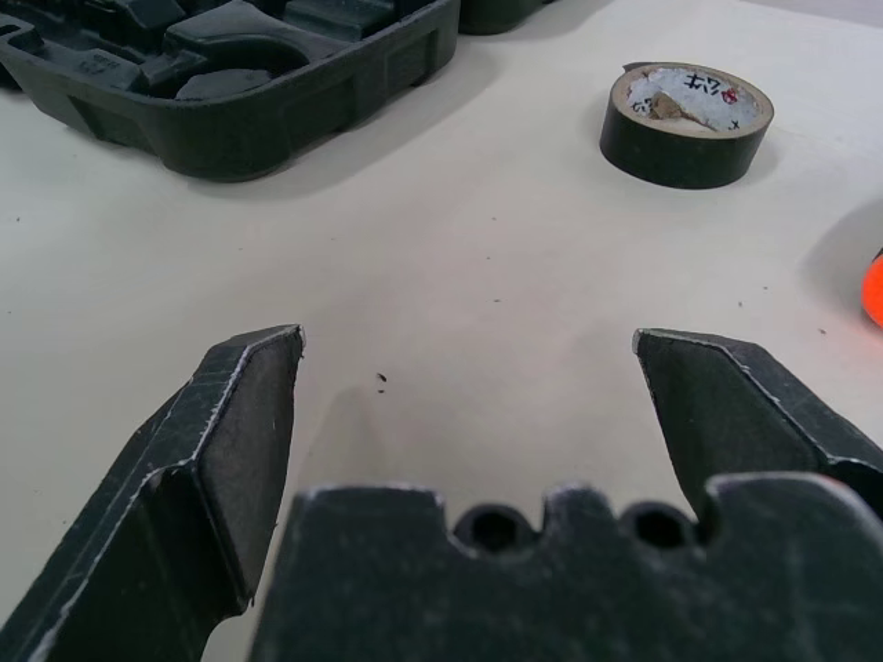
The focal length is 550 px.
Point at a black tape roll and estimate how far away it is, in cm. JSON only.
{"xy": [682, 144], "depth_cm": 17.3}
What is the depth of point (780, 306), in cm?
14.0
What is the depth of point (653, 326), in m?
0.13
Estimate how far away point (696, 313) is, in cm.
13.8
